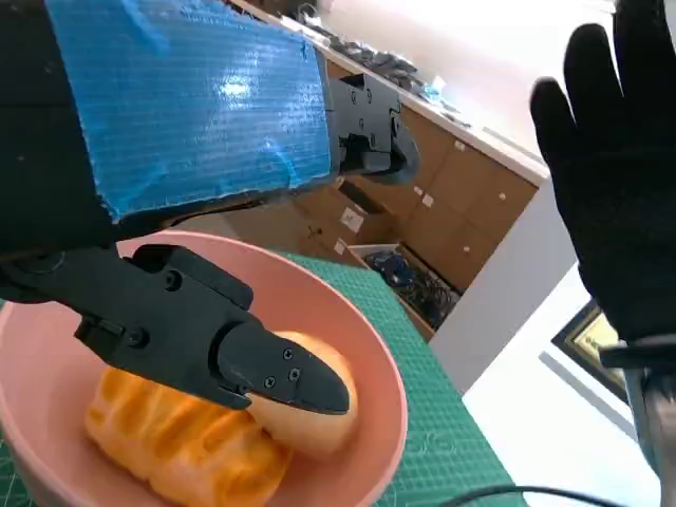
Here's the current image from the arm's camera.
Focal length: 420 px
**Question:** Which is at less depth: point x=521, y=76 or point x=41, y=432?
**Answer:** point x=41, y=432

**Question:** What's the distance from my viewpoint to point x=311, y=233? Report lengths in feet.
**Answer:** 6.5

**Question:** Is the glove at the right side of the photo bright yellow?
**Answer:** No, it's black.

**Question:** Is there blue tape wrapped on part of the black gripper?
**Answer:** Yes, there is.

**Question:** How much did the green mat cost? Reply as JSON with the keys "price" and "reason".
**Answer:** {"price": null, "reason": "The photo can't show what the green mat cost."}

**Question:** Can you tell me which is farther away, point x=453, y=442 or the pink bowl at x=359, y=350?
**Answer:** point x=453, y=442

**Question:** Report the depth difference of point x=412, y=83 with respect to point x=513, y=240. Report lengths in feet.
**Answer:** 4.1

